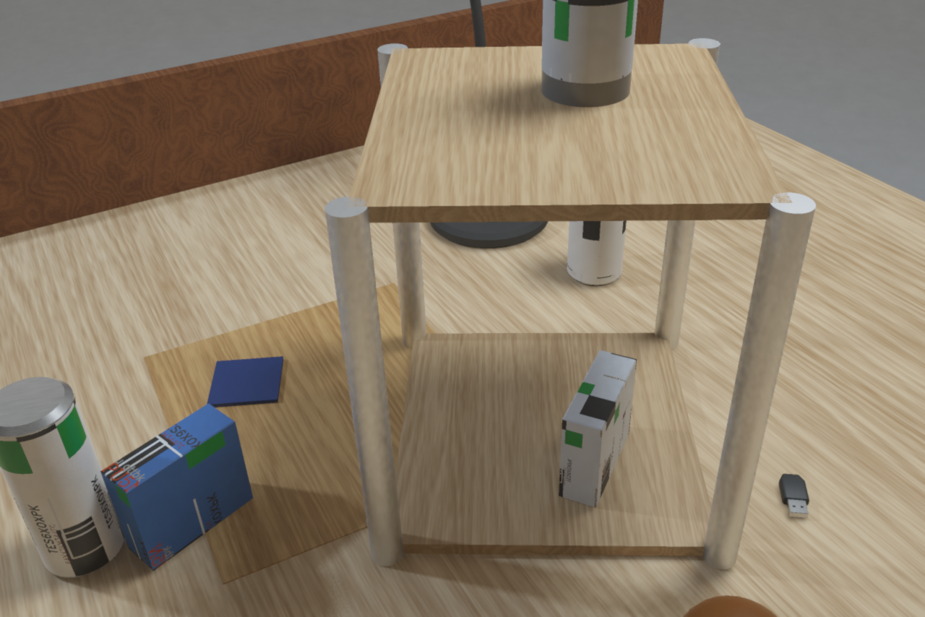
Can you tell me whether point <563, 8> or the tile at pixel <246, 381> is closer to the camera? point <563, 8>
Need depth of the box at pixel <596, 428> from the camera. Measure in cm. approximately 57.2 cm
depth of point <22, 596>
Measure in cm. approximately 57.9 cm
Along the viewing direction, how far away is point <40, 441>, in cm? approximately 52.0 cm
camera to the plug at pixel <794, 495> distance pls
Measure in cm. approximately 62.0 cm
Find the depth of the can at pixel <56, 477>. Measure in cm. approximately 53.8 cm
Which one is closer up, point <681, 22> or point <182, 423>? point <182, 423>
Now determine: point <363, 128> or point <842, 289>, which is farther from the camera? point <363, 128>
